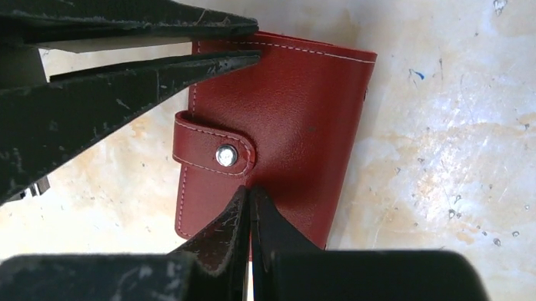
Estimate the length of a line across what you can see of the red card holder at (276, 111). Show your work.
Actual size ≈ 7.7 cm
Edges: (175, 124), (348, 159)
Apparent size = sqrt((348 - 175)^2 + (159 - 124)^2) = 177 px
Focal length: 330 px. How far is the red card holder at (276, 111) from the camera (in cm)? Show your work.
Depth = focal length * actual size / apparent size = 330 * 7.7 / 177 = 14.4 cm
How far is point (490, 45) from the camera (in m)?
0.12
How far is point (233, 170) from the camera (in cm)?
14.6
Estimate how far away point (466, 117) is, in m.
0.13
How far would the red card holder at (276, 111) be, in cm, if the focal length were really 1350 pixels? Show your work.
Depth = focal length * actual size / apparent size = 1350 * 7.7 / 177 = 58.7 cm
